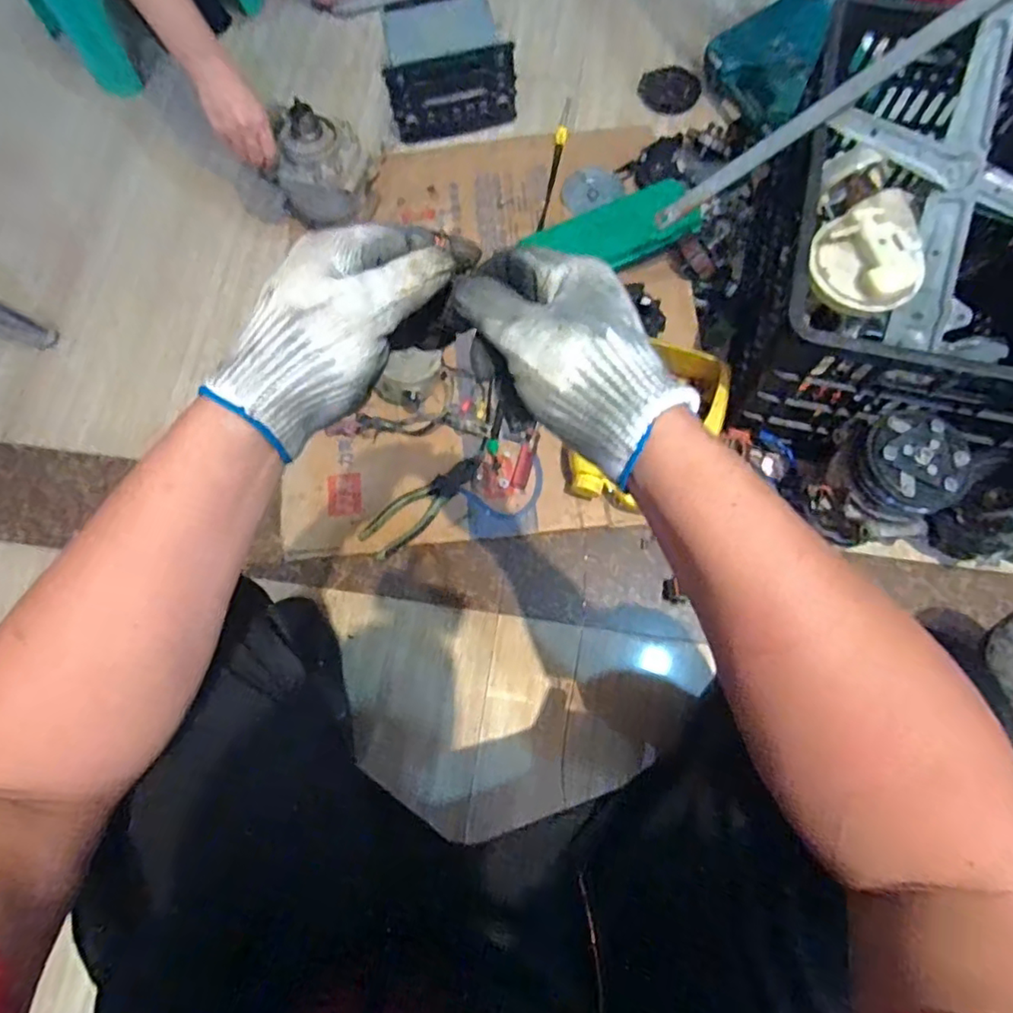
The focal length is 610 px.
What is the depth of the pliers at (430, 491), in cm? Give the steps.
Opposite edges: (378, 553), (478, 467)
Actual size across the line of sight ≈ 18.2 cm
Size in pixels = √((478 − 378)² + (553 − 467)²) = 132 px
Depth = focal length × actual size / size in pixels = 610 × 18.2 / 132 = 84.1 cm
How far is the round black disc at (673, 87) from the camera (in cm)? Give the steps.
Opposite edges: (637, 91), (702, 91)
Actual size across the line of sight ≈ 11.2 cm
Size in pixels = 702 − 637 = 65 px
Depth = focal length × actual size / size in pixels = 610 × 11.2 / 65 = 105.1 cm
